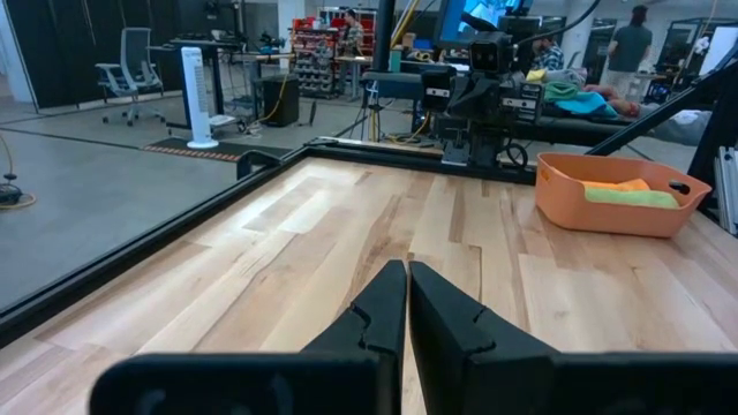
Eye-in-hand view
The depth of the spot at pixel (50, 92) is 3.4 m.
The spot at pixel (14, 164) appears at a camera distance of 2.3 m.
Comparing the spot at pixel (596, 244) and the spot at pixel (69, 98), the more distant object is the spot at pixel (69, 98).
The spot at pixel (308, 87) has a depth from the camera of 3.8 m.
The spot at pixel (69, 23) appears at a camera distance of 3.4 m.
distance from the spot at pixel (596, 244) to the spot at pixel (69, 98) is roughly 4.5 m
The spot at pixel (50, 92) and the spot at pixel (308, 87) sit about 2.3 m from each other.
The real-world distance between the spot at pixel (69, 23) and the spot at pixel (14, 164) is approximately 1.9 m.
